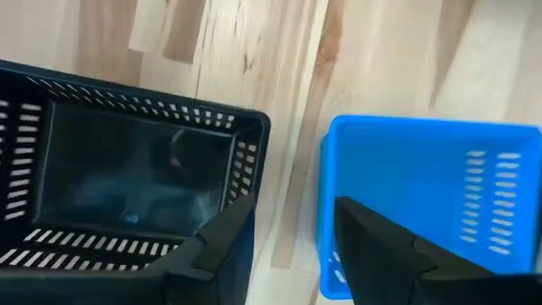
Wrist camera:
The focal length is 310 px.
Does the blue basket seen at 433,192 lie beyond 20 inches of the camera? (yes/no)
No
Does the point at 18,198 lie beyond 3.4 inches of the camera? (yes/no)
Yes
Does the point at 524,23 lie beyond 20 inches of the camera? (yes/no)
No
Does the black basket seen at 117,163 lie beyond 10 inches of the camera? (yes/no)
No
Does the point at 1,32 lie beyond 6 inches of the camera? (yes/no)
Yes
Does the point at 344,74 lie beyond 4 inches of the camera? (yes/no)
Yes
